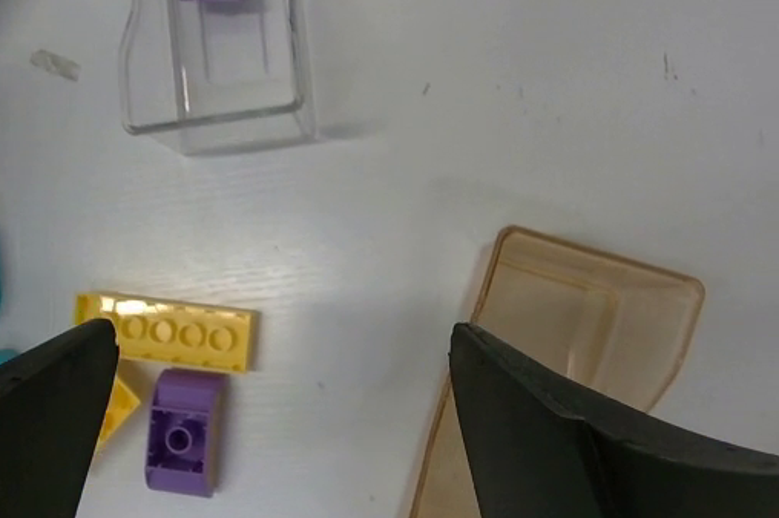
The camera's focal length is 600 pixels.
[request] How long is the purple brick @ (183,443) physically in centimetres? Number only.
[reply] 5.9
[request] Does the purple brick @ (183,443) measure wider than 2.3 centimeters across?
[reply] Yes.
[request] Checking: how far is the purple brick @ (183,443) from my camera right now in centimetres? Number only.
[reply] 30.2
